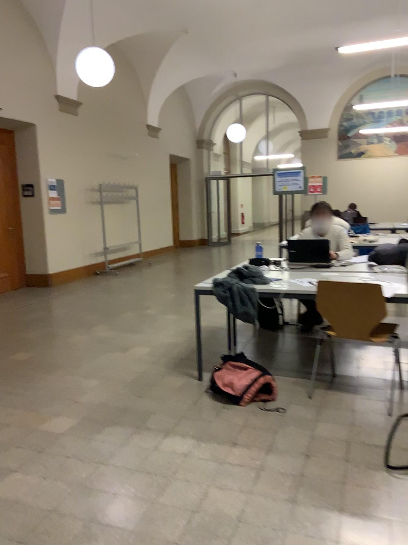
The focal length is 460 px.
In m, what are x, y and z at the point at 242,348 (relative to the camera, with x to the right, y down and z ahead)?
(0.36, 0.70, 4.20)

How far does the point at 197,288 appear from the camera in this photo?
11.0 feet

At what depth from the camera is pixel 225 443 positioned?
8.32ft

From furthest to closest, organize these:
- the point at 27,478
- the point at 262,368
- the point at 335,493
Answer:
1. the point at 262,368
2. the point at 27,478
3. the point at 335,493

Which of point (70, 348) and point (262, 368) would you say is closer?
point (262, 368)

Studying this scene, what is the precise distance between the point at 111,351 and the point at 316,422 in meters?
2.06

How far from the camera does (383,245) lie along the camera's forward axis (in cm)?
400

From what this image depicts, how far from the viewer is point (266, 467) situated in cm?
231

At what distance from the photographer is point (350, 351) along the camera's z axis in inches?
155

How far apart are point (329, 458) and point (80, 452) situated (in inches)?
51.5

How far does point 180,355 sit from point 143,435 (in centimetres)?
139

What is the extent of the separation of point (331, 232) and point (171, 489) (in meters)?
2.97

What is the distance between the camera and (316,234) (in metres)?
4.45

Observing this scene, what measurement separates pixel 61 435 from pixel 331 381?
6.24 feet

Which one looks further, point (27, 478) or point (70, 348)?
point (70, 348)

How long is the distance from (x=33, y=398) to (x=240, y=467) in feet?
5.34

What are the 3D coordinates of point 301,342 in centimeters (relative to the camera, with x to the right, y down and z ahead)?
(90, 65, 426)

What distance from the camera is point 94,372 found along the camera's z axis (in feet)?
12.0

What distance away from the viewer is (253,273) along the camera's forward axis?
3.51 metres

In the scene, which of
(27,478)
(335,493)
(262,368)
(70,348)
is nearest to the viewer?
(335,493)

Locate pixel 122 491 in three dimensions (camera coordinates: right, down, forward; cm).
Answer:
(-38, 101, 214)

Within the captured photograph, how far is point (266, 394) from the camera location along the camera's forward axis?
3053mm
